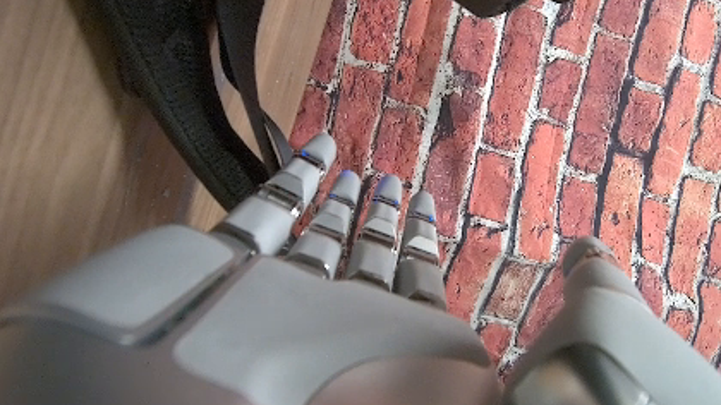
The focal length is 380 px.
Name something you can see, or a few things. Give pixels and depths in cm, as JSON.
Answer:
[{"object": "backpack strap", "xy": [179, 62], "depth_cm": 17.6}]

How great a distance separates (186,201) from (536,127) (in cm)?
44.1

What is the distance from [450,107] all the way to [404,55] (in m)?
0.088

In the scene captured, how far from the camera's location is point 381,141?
507mm

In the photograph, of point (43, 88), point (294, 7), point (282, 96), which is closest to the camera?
point (43, 88)

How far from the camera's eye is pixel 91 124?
167 millimetres

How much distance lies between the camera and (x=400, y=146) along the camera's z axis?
19.93 inches

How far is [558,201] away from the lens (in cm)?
50.8

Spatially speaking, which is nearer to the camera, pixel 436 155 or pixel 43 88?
pixel 43 88

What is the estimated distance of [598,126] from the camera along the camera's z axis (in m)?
0.511

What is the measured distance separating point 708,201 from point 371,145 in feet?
1.739

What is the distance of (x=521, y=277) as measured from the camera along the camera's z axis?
0.515 metres

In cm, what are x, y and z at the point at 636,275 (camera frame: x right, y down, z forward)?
(41.2, 10.1, 51.6)

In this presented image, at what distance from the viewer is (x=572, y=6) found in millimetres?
495

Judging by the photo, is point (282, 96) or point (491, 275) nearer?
point (282, 96)

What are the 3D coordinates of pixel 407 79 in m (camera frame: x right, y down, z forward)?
(0.066, -0.153, 0.504)

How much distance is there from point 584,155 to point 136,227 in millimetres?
534

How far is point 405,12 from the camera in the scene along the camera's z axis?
49.1 centimetres
